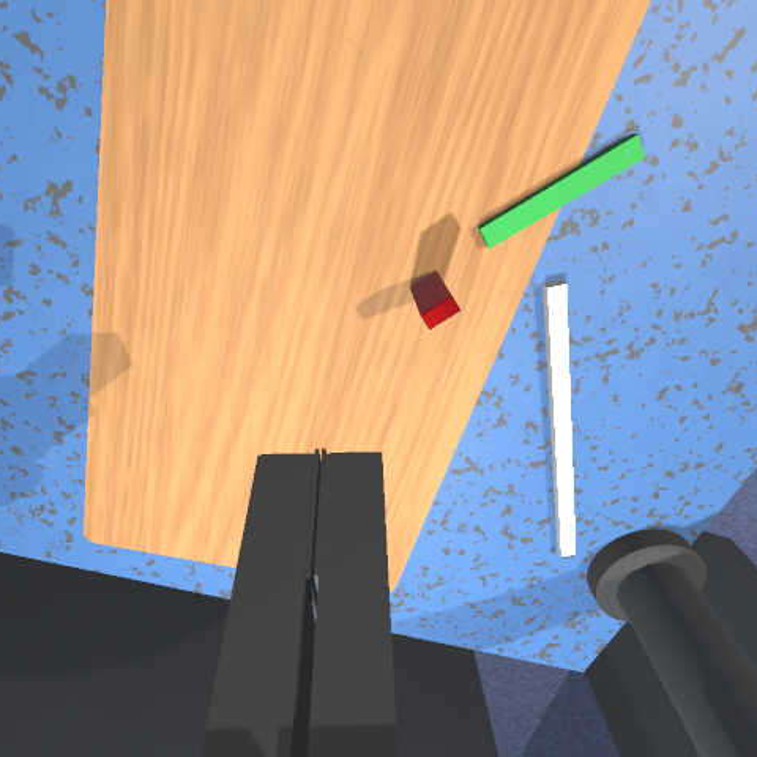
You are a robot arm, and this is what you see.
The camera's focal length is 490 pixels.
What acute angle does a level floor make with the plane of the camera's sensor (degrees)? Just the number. 27
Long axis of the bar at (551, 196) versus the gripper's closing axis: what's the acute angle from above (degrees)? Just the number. 30
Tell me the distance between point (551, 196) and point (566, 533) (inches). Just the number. 10
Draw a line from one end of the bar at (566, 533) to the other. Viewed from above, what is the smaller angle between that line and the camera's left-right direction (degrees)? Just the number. 78
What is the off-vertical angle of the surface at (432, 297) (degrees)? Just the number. 1
